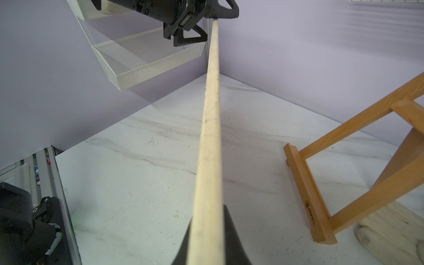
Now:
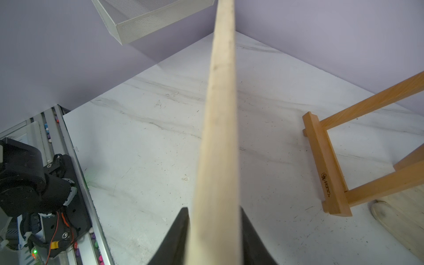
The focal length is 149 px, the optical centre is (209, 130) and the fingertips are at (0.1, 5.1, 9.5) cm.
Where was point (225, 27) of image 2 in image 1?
[212, 91]
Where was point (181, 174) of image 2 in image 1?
[172, 211]
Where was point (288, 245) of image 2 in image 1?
out of view
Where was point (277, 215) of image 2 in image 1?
[268, 248]
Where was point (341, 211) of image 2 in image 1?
[327, 239]
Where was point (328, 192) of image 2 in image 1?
[313, 219]
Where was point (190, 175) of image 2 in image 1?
[181, 212]
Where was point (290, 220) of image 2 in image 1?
[282, 253]
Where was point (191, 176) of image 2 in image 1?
[183, 212]
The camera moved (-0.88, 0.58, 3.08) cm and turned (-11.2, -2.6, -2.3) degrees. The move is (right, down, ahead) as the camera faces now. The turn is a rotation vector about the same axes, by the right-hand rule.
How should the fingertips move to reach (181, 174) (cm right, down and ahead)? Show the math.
Match in image 1: (172, 211)
Lens distortion: small
With the camera's turn undone = (172, 211) rotated by (11.2, 2.6, 2.3) degrees = (179, 175)
Shift in x = 179 − 181 = -2 px, too small to triangulate
Estimated depth ≈ 33.4 cm
Right of the camera ≈ -6.3 cm
Down from the camera ≈ 9.3 cm
Offset = (right, down, depth) − fingertips = (-6.3, 9.3, 33.4) − (0.1, 5.1, 9.5) = (-6.4, 4.2, 23.9) cm
Is that point where the fingertips would close? no
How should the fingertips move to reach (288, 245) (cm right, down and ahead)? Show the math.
Match in image 1: out of view, so can't triangulate
Estimated depth ≈ 25.7 cm
Right of the camera ≈ 13.7 cm
Down from the camera ≈ 18.7 cm
Offset = (right, down, depth) − fingertips = (13.7, 18.7, 25.7) − (0.1, 5.1, 9.5) = (13.6, 13.6, 16.2) cm
Is that point where the fingertips would close? no
